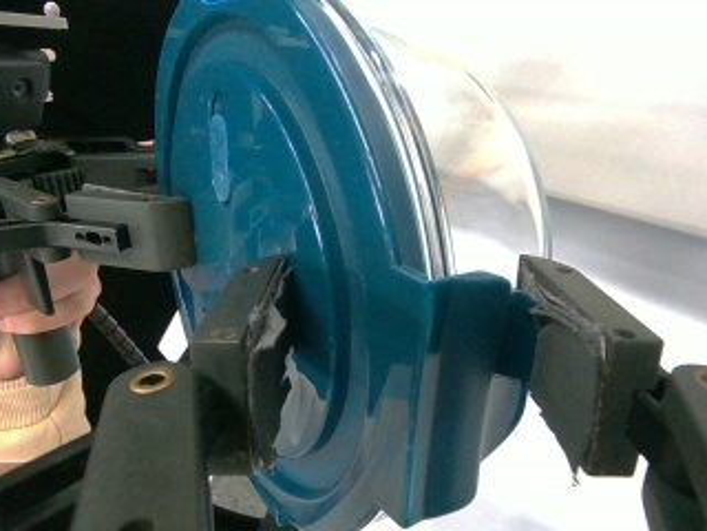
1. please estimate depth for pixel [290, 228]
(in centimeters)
10 centimeters
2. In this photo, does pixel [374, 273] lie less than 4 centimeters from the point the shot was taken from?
No
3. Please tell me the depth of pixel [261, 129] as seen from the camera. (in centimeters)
10 centimeters
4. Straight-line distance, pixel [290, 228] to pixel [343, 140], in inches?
1 inch
